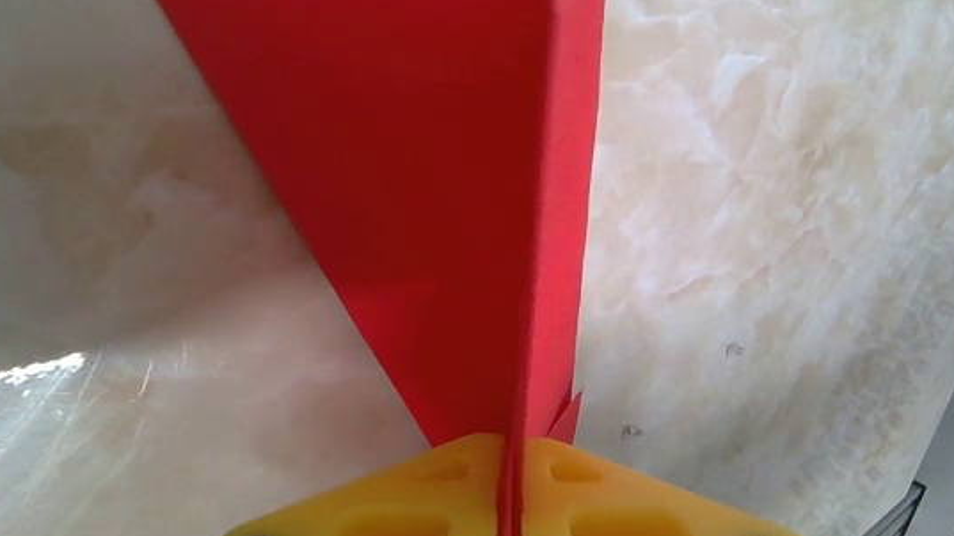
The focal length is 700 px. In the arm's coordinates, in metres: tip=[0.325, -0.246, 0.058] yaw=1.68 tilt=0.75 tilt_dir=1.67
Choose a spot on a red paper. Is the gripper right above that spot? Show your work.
Red paper: at (421, 189)
Spot straight below the gripper: (343, 328)
Error right in the image: about 0.015 m
Error up in the image: about 0.025 m
Image right, in the arm's axes = (cos(yaw), sin(yaw)) = (cos(1.68), sin(1.68)) = (-0.109, 0.994)
Image up, in the arm's axes = (-sin(yaw), cos(yaw)) = (-0.994, -0.109)
Move = error right * image right + error up * image up = 0.015 * (-0.109, 0.994) + 0.025 * (-0.994, -0.109) = (-0.026, 0.012) m
Goal = tip + move = (0.325, -0.246) + (-0.026, 0.012) = (0.299, -0.234) m
Distance to move = sqrt((-0.026)^2 + 0.012^2) = 0.029 m
Lined up (within 0.02 m)? 0.029 >= 0.02, so no
